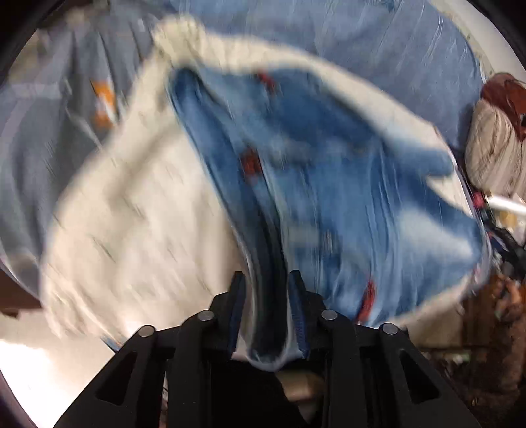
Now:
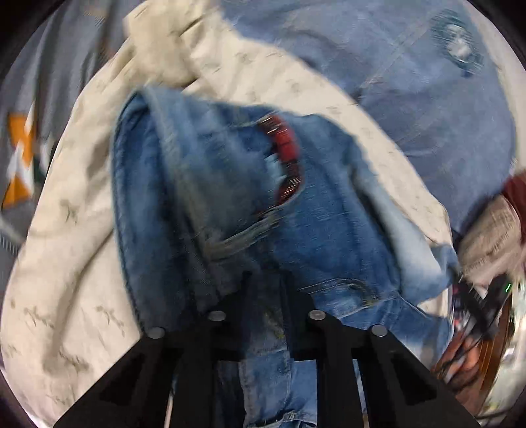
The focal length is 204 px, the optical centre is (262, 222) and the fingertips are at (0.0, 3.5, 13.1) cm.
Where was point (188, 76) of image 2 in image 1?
[201, 65]
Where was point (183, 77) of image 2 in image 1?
[198, 65]
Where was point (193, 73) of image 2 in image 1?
[203, 63]
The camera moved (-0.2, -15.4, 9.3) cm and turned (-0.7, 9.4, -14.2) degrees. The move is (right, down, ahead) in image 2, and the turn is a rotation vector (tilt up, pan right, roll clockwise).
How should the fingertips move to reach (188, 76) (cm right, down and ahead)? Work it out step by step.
In image 1: (201, 65)
Lens distortion: too large to triangulate
Depth by eye ≈ 17.2 cm
Right of the camera ≈ -8.1 cm
Down from the camera ≈ -16.1 cm
From the fingertips = (right, down, depth) - fingertips = (-8.1, -16.1, 17.2) - (0.0, 3.5, 13.1) = (-8.1, -19.6, 4.1) cm
Is that point where the fingertips would close? no
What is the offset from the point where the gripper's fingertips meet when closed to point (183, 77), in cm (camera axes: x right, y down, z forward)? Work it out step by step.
In image 1: (198, 65)
Lens distortion: too large to triangulate
Depth by eye ≈ 16.8 cm
Right of the camera ≈ -8.5 cm
Down from the camera ≈ -15.7 cm
From the fingertips = (right, down, depth) - fingertips = (-8.5, -15.7, 16.8) - (0.0, 3.5, 13.1) = (-8.5, -19.2, 3.7) cm
Is that point where the fingertips would close? no
